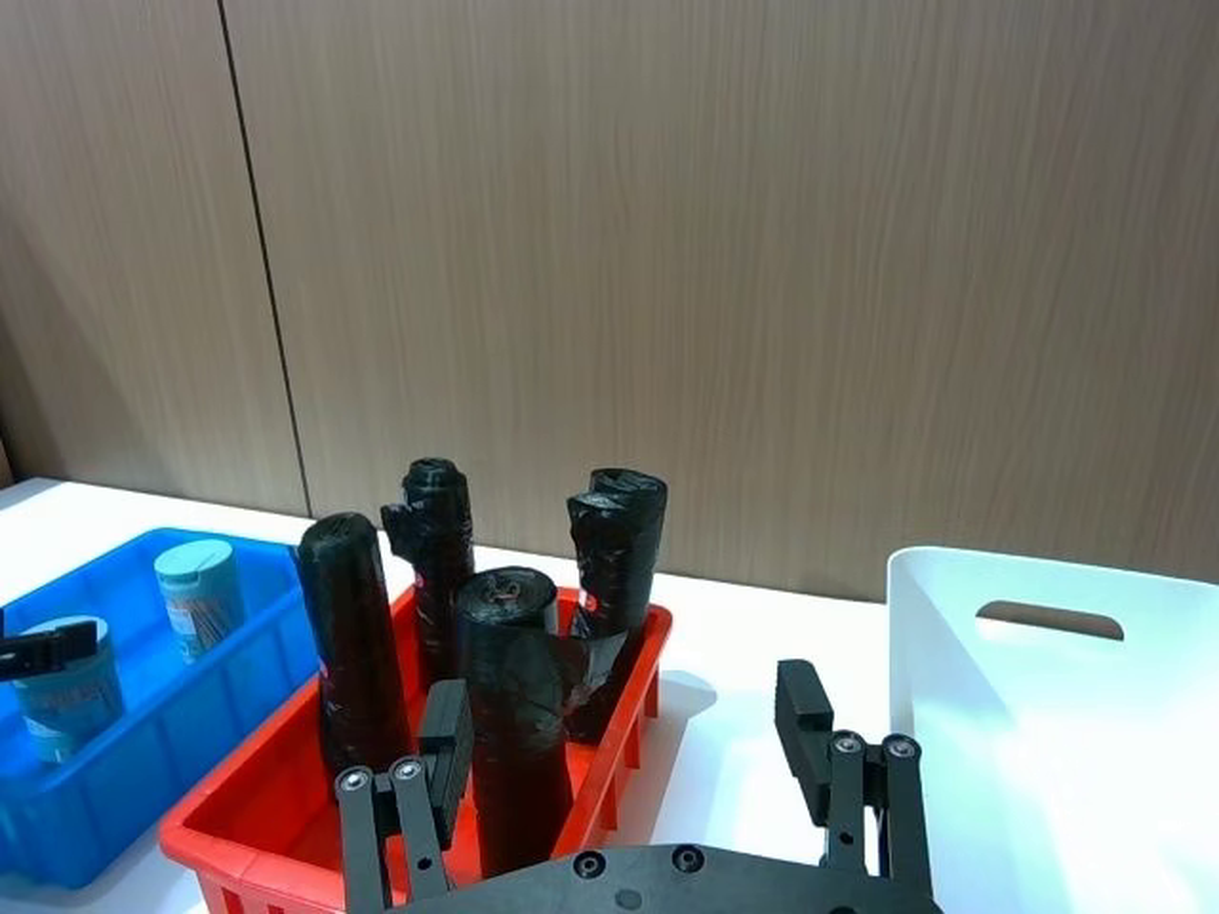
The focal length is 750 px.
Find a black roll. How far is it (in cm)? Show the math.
Location: (339, 572)
Endpoints: (317, 648), (392, 638)
Size in the image = sqrt((392 - 317)**2 + (648 - 638)**2) = 76 px
True size ~ 3.7 cm
Distance from the camera = focal length * true size / size in the image = 750 * 3.7 / 76 = 36.5 cm
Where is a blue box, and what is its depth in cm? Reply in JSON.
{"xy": [73, 814], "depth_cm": 35.5}
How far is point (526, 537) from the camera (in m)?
0.69
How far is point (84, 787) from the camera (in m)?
0.36
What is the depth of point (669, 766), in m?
0.45
